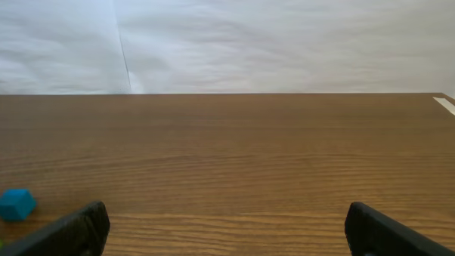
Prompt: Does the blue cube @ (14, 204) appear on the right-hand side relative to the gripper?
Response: nope

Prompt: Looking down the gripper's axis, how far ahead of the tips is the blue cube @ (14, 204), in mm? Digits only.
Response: 144

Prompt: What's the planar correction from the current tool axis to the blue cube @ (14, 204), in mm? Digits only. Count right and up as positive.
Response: (-256, -135)

